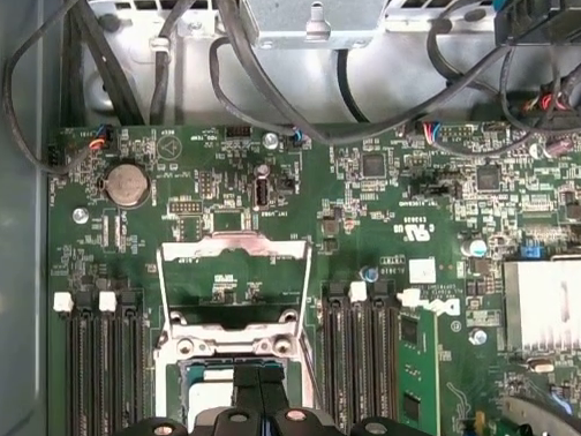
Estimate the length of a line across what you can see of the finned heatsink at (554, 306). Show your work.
Physical span ≈ 4.1 cm
Edges: (552, 261), (556, 349)
Span in the image = sqrt((556 - 552)^2 + (349 - 261)^2) = 88 px
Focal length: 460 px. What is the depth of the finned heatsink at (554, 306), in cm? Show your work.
Depth = focal length * physical span / span in the image = 460 * 4.1 / 88 = 21.4 cm
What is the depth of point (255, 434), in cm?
10.1
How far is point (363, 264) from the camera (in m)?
0.23
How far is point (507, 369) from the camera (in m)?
0.22
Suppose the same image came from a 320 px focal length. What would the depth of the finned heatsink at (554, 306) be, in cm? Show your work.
Depth = focal length * physical span / span in the image = 320 * 4.1 / 88 = 14.9 cm
